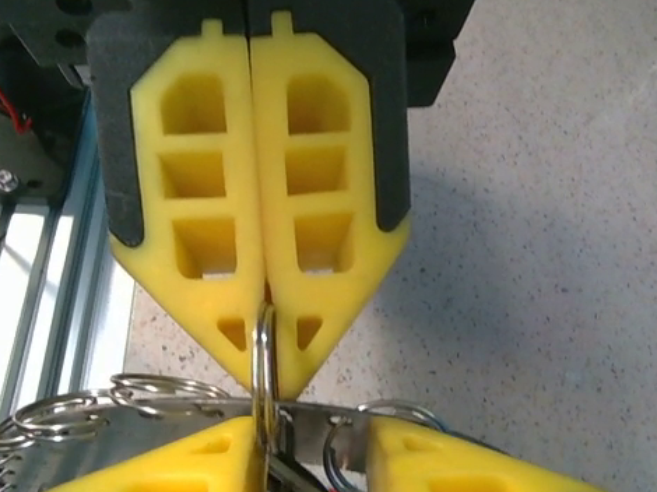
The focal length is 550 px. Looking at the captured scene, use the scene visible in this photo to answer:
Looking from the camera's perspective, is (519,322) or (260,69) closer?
(260,69)

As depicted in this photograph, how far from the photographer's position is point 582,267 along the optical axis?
1.346 ft

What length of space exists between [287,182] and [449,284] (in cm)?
30.2

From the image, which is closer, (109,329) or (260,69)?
(260,69)

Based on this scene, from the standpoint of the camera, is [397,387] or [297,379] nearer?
[297,379]

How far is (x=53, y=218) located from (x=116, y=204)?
30.2 cm

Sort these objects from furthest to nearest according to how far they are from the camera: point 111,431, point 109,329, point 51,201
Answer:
point 51,201 > point 109,329 > point 111,431

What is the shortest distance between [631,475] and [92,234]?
36.9 cm

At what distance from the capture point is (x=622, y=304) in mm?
400

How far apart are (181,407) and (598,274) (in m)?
0.377

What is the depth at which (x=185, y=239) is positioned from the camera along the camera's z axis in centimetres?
9.5

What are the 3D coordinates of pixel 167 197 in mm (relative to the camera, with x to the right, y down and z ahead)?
(-27, -8, 91)

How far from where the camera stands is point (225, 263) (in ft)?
0.337

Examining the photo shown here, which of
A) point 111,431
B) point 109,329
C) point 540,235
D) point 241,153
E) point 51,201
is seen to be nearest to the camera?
point 241,153

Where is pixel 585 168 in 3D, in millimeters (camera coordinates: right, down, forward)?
(216, -65, 466)

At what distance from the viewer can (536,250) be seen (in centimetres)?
41.1

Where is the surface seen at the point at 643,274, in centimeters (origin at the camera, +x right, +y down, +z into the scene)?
(23.7, 2.2, 41.7)

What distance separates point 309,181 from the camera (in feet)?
0.321

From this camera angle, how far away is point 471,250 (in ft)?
1.314

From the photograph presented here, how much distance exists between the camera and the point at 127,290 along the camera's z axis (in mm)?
340

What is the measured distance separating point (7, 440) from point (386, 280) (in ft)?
0.917

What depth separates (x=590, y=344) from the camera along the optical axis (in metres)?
0.378

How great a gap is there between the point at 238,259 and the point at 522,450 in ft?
0.975
